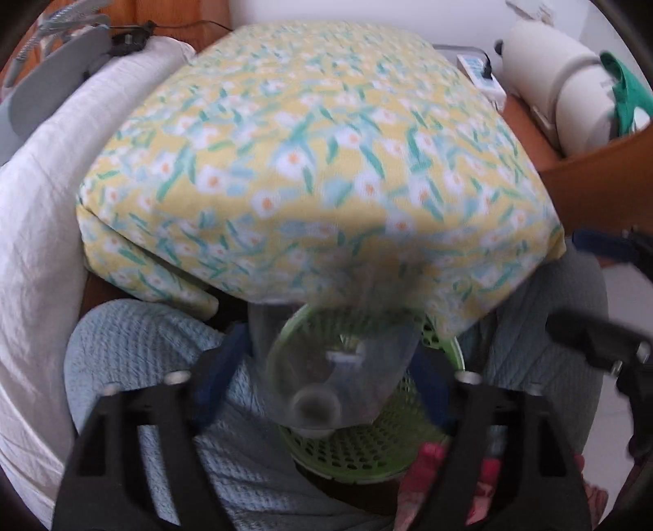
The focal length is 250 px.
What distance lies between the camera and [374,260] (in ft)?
0.612

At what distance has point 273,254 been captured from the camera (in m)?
0.184

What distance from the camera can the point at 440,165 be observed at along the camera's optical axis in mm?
136

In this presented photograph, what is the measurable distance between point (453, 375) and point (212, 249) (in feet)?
0.580

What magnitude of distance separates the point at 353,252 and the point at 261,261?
0.073 m

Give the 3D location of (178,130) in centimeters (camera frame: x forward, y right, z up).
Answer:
(14.3, -10.5, 9.9)

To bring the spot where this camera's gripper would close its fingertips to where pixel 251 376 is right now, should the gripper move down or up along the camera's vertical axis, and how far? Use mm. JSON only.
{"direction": "down", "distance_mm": 59}

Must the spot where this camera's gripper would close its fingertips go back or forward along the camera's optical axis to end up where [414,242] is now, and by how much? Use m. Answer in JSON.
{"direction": "forward", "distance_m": 0.028}

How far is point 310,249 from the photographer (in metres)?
0.177

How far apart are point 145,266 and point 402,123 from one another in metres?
0.239

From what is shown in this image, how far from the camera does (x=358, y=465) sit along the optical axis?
0.871 feet

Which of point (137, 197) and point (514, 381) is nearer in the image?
point (137, 197)

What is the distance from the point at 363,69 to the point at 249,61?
5.17 inches

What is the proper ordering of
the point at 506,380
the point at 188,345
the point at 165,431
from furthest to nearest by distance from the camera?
the point at 506,380, the point at 188,345, the point at 165,431

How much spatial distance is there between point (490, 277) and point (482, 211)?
8.7cm

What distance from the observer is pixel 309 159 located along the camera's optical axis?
0.131 meters

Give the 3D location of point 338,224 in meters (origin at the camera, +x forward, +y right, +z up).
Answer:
(0.148, 0.010, 0.024)

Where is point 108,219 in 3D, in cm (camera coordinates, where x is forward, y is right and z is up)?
(14.1, -16.5, 3.6)

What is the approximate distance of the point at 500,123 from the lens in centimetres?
18.0

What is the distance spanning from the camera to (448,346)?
30.7 cm

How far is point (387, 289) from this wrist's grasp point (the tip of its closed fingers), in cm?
12.9

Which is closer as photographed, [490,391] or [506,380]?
[490,391]

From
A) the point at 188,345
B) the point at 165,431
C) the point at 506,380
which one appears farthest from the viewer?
the point at 506,380

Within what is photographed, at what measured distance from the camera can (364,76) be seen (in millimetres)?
192

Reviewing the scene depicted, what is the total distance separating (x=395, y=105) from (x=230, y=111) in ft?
0.423

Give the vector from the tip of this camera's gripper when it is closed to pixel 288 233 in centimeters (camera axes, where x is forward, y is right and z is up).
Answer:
(2.8, -2.1, 5.5)

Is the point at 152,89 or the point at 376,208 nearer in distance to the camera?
the point at 376,208
